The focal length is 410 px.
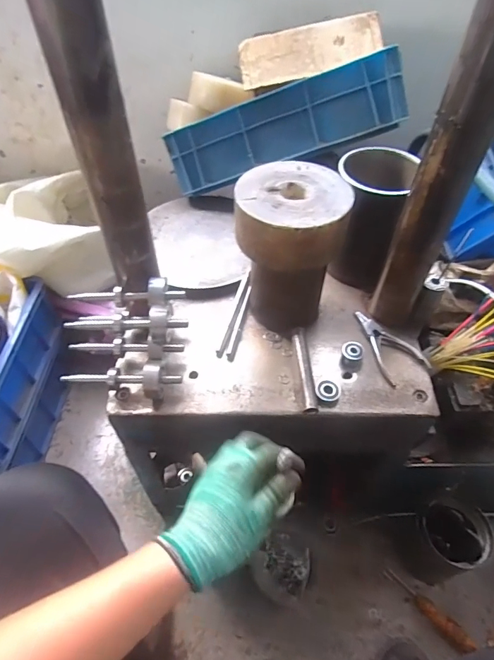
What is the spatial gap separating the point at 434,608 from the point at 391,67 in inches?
37.82

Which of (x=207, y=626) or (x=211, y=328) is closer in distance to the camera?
(x=211, y=328)

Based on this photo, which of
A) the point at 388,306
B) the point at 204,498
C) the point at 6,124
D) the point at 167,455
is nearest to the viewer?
the point at 204,498

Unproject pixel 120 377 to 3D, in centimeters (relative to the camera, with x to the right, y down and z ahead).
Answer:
(-17.1, 6.4, 55.6)

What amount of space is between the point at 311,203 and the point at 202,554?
394 mm

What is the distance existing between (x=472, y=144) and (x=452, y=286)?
43.6 centimetres

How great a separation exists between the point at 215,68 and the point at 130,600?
39.62 inches

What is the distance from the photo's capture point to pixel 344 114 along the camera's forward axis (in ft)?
2.351

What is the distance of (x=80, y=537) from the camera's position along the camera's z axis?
44.2 centimetres

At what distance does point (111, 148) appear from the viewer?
1.442 feet

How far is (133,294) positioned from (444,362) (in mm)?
520

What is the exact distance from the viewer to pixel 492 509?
880 millimetres

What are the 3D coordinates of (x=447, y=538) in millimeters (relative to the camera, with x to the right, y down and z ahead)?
(362, 377, 748)

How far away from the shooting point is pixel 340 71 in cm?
68.9

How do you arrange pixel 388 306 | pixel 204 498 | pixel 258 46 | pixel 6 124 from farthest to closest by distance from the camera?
1. pixel 6 124
2. pixel 258 46
3. pixel 388 306
4. pixel 204 498

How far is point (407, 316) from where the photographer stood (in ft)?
2.149

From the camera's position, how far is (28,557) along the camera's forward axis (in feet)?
1.422

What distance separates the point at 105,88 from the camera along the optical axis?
401 millimetres

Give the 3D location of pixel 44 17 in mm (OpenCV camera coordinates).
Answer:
(-174, -268, 355)

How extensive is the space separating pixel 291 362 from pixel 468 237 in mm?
477

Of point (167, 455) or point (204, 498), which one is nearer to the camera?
point (204, 498)

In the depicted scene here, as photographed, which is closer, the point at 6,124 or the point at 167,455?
the point at 167,455

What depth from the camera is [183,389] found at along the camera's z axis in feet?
1.919
